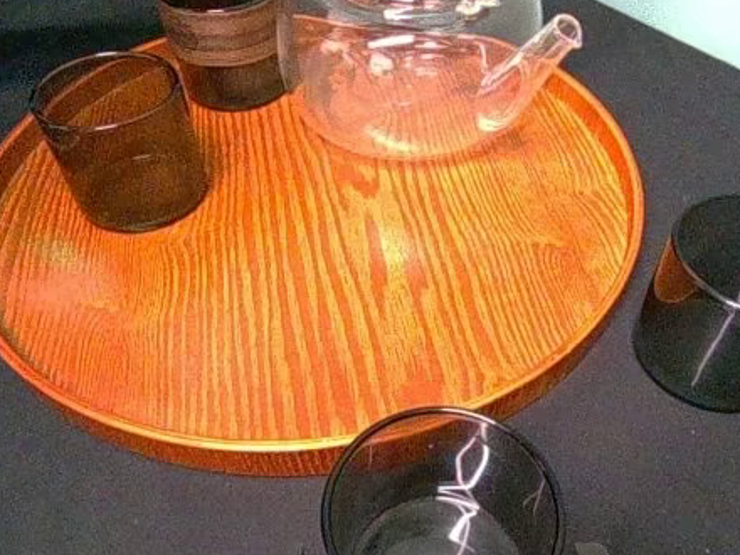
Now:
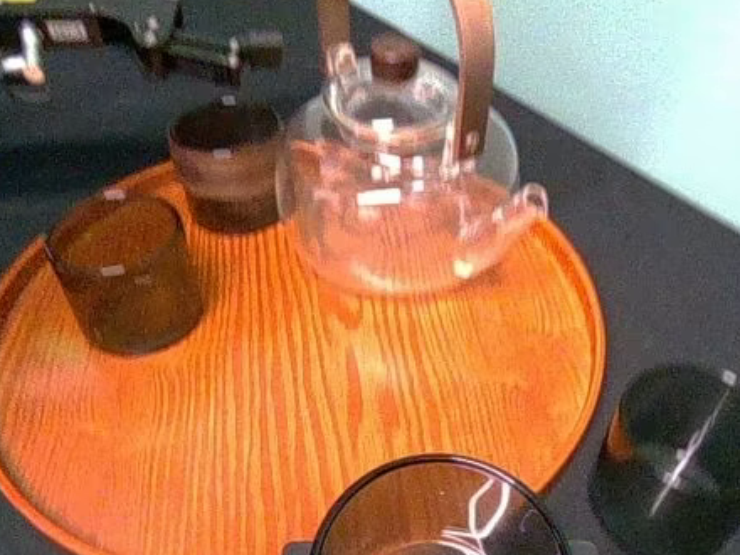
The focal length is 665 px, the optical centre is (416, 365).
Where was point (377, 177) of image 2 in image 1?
[389, 20]
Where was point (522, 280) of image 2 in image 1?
[547, 140]
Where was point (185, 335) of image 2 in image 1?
[191, 209]
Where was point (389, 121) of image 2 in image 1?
out of view
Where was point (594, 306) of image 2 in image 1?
[629, 160]
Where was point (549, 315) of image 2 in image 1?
[579, 174]
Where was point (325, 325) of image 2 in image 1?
[340, 193]
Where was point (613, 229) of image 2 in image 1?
[642, 89]
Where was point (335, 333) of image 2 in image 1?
[351, 201]
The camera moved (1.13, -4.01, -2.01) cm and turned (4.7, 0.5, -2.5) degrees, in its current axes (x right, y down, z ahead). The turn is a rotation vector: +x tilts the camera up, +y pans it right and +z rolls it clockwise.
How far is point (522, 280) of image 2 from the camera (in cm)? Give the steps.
Match in image 1: (547, 140)
Lens distortion: small
Without the rotation = (547, 140) rotated by (-4.7, -0.5, 2.5) degrees = (546, 205)
Disparity in y = 205 - 280 = -75 px
Pixels from centre = 205 - 365 = -160 px
Depth = (focal length × move down - pixels from centre × move ahead) / disparity = (665 × (-4.01) - (-160) × (-2.01)) / (-75) = (-2666.65 - 321.6) / (-75) = -2988.25 / (-75) = 39.8 cm
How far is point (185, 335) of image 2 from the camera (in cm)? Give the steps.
Match in image 1: (191, 209)
Lens distortion: small
Without the rotation = (191, 209) rotated by (-4.7, -0.5, 2.5) degrees = (194, 256)
Disparity in y = 256 - 335 = -79 px
Pixels from centre = 256 - 365 = -109 px
Depth = (focal length × move down - pixels from centre × move ahead) / disparity = (665 × (-4.01) - (-109) × (-2.01)) / (-79) = (-2666.65 - 219.09) / (-79) = -2885.74 / (-79) = 36.5 cm
